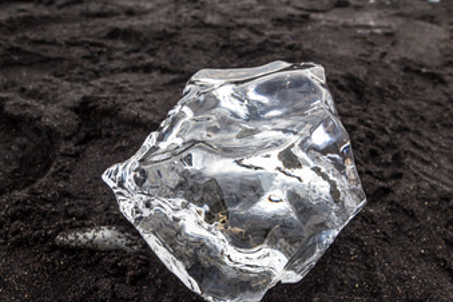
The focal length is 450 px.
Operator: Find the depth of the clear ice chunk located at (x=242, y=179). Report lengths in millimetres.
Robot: Approximately 432 millimetres.
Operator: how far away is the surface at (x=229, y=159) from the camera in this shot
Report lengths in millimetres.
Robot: It's 446 millimetres away.
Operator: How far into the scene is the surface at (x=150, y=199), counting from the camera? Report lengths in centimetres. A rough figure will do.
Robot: It's 45 centimetres away.
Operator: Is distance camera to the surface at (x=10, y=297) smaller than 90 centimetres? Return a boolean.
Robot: True
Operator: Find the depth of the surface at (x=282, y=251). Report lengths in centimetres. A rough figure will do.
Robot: Looks like 43 centimetres.
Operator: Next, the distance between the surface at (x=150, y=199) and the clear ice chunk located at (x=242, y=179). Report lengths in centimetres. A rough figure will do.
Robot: Close to 10 centimetres.
